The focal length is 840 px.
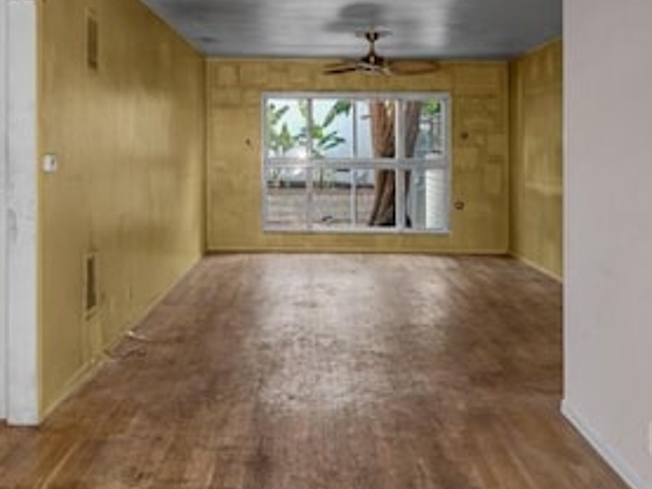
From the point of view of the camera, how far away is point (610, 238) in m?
3.67

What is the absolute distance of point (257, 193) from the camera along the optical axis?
10.7 m

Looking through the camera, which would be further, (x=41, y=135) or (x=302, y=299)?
(x=302, y=299)

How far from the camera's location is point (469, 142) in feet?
35.5

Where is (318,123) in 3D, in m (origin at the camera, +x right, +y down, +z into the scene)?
(-0.10, -1.59, 10.86)

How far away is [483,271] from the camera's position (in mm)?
9458

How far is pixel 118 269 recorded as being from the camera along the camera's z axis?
5.67 metres

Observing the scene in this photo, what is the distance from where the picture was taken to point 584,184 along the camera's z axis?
4.00 m

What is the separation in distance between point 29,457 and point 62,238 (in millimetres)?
1211

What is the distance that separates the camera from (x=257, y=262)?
32.4 ft

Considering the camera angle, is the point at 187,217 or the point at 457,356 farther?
the point at 187,217

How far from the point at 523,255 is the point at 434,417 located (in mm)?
6382

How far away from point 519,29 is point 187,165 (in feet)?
12.1

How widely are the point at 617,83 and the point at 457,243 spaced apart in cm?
747

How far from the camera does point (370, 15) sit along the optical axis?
7.02 m

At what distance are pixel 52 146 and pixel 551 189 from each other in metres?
6.36

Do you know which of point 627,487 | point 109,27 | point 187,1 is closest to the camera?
point 627,487

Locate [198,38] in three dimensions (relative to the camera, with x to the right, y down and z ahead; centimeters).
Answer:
(-136, -219, 868)

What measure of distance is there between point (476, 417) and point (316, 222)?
22.1 ft

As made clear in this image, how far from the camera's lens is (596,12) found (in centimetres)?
375

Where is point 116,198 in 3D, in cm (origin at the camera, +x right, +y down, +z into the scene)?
(-142, -31, 557)

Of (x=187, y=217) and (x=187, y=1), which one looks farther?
(x=187, y=217)

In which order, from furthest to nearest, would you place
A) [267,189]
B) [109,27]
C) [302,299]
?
[267,189]
[302,299]
[109,27]
